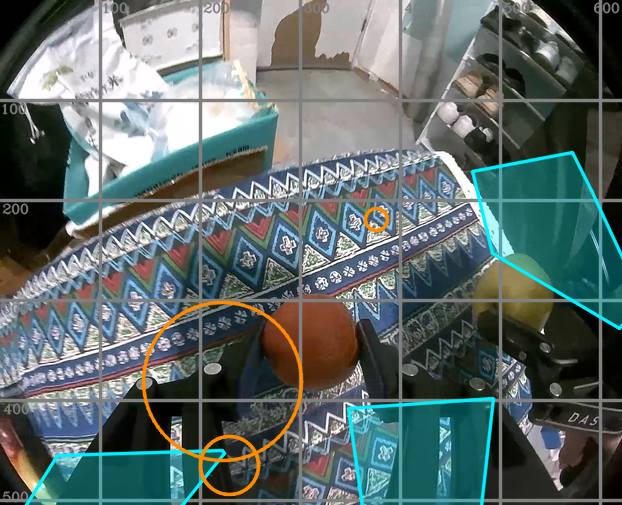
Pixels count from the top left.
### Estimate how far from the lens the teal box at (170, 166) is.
Approximately 10.3 inches.

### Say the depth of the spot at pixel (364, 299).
The camera is 8.2 inches from the spot at pixel (364, 299).

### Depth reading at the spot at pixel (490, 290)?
4.4 inches or so.

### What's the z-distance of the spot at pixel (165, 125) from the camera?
Depth: 10.4 inches.

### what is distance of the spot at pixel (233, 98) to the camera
Estimated at 10.7 inches.

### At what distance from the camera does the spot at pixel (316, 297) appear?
It's about 4.2 inches away.

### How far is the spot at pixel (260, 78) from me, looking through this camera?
The camera is 39.6 inches from the spot at pixel (260, 78).

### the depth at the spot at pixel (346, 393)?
Roughly 6.8 inches.

